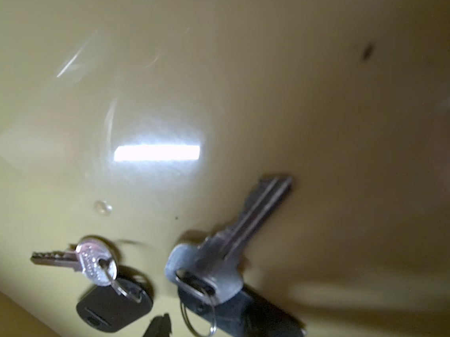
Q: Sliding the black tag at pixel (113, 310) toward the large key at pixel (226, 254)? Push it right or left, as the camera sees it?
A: Right.
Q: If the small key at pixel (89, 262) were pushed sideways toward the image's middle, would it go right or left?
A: Right.
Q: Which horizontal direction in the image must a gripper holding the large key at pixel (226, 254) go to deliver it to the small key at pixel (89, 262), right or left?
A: Left.
